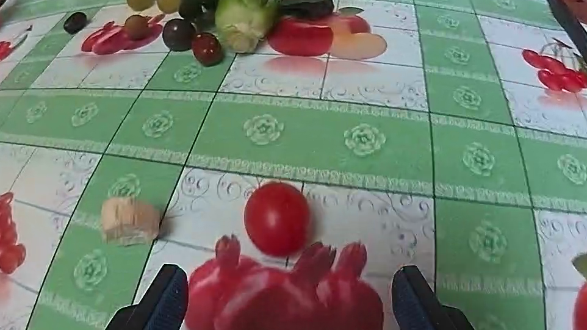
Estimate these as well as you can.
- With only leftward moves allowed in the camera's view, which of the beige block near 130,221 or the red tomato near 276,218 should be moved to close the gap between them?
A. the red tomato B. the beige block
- A. the red tomato
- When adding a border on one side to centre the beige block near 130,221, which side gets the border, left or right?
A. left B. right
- A. left
